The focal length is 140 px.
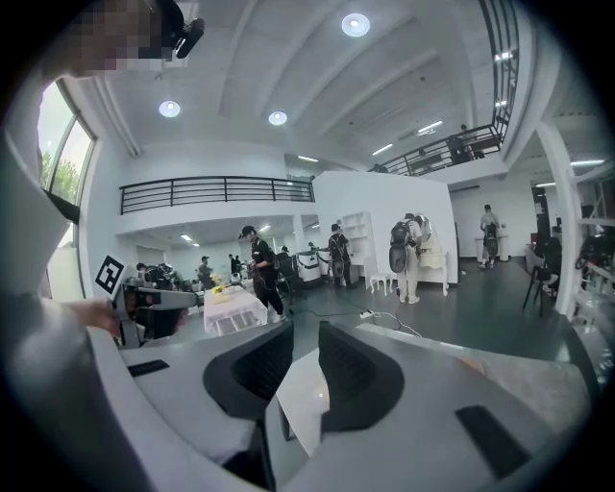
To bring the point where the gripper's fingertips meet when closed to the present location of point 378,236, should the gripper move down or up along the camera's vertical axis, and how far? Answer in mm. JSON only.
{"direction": "up", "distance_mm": 343}

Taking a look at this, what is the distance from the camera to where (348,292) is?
10.604ft

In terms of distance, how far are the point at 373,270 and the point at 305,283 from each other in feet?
6.02

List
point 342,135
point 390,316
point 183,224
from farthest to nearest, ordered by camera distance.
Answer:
point 342,135 > point 183,224 > point 390,316

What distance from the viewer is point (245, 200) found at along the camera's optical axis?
373.4 cm

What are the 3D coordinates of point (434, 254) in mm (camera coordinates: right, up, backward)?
(2344, -107, -2171)

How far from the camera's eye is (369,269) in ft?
11.05

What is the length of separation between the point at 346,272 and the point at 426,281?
73.65 inches

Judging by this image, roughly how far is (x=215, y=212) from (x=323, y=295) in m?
3.39

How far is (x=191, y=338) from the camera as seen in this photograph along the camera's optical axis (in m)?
1.82

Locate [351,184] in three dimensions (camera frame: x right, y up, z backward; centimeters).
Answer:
(119.1, 178.5, -371.8)

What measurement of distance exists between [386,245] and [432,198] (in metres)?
1.49

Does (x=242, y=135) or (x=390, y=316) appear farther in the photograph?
(x=242, y=135)

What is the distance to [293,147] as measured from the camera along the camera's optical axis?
4743 millimetres

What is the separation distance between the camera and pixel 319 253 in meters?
4.38

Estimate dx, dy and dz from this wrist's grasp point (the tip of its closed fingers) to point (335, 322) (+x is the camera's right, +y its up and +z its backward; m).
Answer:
(0.446, -1.123, -2.021)

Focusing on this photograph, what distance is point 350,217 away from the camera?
3792 millimetres

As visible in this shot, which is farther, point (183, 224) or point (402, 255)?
point (183, 224)

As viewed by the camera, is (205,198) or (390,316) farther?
(205,198)

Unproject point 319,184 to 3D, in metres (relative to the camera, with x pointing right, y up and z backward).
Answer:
(0.383, 2.151, -4.650)

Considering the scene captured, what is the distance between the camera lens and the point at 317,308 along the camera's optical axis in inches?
105.95

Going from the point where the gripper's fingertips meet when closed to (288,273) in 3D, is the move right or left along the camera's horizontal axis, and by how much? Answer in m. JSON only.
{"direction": "left", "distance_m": 0.477}

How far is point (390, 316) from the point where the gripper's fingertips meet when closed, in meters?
2.45

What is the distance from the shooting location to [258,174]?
13.420 ft

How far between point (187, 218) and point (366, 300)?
4.45m

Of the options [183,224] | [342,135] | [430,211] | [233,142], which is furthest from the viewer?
[342,135]

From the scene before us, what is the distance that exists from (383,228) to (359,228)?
2.010 feet
